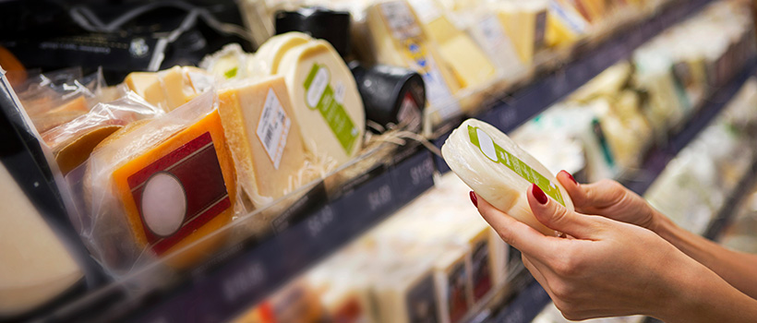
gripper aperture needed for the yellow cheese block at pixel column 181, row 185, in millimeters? 106
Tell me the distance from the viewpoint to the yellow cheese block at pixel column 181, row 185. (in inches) 17.7
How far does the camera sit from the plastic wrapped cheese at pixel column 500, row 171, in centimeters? 50.2
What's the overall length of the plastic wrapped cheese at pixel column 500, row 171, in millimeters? 114
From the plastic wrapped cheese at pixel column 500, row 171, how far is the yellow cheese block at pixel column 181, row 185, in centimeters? 24.6
